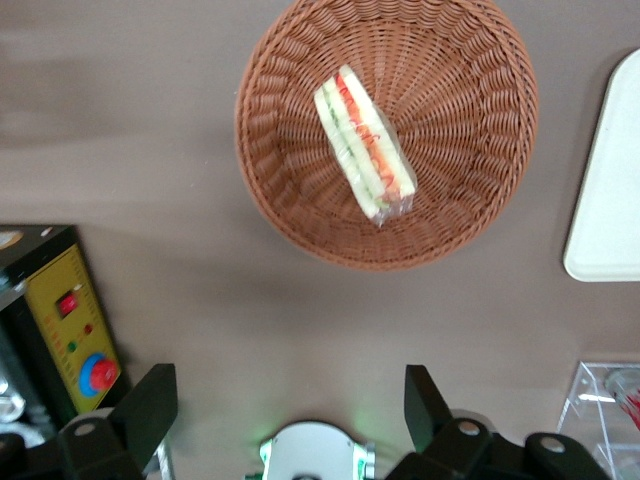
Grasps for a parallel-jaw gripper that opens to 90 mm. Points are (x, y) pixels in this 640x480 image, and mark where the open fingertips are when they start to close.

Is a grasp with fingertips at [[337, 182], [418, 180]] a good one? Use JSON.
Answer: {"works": true}

